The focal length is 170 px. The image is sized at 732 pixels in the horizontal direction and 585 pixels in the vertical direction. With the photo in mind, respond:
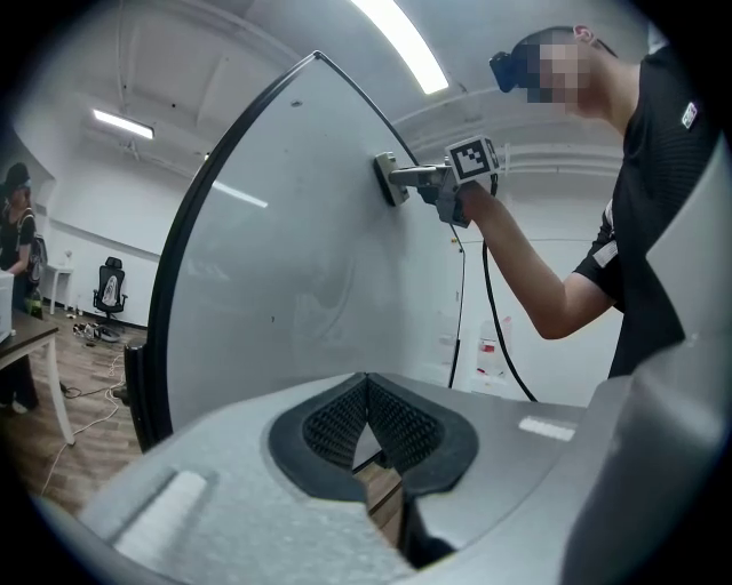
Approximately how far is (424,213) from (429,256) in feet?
0.480

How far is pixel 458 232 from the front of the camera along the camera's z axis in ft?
5.622

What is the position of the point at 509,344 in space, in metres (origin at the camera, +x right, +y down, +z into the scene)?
(1.206, 0.456, 1.176)

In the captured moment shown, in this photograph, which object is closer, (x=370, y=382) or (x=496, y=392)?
(x=370, y=382)

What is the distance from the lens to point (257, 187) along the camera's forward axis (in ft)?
0.552

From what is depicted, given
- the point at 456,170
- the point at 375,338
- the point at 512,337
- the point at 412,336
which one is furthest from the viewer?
the point at 512,337

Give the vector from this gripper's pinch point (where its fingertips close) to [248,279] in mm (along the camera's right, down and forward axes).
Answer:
(-138, -66, 60)

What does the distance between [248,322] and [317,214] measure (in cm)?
17.1

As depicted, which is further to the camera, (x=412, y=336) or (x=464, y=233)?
(x=464, y=233)

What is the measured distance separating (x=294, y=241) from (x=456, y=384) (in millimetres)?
1602

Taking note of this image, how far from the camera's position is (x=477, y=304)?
4.558 ft

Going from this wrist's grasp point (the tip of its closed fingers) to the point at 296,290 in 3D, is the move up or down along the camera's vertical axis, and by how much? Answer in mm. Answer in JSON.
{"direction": "up", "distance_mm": 53}

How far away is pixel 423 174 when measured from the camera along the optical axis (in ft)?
0.886

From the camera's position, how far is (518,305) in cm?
122.0

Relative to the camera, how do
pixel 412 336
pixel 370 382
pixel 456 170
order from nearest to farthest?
pixel 370 382
pixel 456 170
pixel 412 336

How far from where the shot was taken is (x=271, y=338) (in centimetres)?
19.0

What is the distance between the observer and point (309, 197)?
0.728 ft

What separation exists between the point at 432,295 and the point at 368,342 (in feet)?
1.178

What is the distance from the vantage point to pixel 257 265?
0.177 metres

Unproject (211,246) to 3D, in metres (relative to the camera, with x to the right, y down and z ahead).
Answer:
(-0.158, -0.045, 0.138)

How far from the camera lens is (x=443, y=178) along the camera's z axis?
0.259 m

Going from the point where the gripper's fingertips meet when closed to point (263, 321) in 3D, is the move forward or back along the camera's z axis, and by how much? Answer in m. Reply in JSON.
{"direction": "forward", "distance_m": 0.073}

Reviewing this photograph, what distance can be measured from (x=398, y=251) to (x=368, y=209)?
0.419 feet

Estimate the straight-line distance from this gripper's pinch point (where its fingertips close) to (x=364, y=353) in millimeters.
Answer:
218

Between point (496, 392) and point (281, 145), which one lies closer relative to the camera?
point (281, 145)

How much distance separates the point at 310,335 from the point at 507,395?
1575 mm

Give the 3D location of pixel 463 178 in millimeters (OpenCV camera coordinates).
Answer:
(159, -183, 232)
